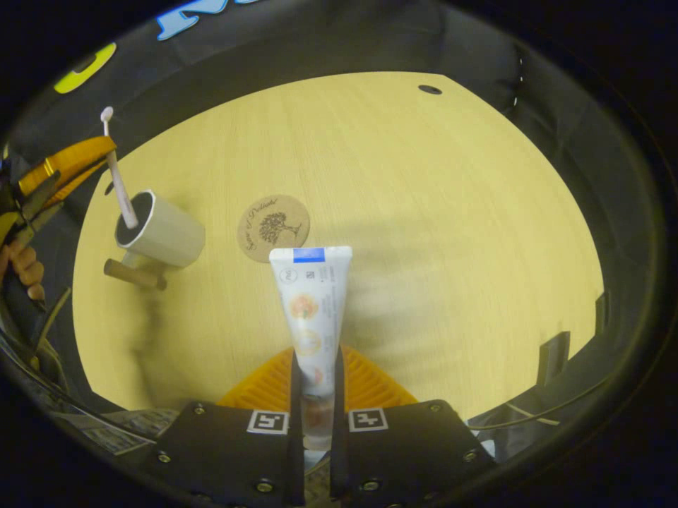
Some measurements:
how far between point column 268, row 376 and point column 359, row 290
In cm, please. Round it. approx. 15 centimetres
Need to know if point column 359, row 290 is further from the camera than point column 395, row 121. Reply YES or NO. NO
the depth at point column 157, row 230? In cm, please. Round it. approx. 18 centimetres
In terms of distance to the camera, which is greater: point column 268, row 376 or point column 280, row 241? point column 280, row 241
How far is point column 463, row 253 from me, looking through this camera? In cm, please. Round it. approx. 23 centimetres
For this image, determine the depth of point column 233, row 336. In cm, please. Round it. approx. 22 centimetres
